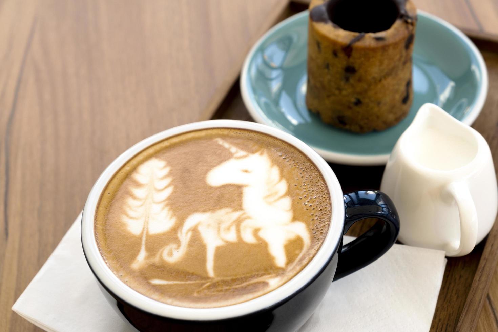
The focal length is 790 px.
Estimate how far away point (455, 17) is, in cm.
56.5
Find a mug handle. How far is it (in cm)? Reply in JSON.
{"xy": [372, 236], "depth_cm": 37.1}
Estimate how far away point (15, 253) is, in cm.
42.5
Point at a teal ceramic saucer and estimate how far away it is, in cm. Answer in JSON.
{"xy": [432, 82], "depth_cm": 50.5}
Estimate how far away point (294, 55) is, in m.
0.528
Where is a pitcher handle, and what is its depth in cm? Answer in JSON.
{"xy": [465, 219], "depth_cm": 36.2}
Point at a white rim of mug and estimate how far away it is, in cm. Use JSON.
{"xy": [220, 310], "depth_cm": 31.9}
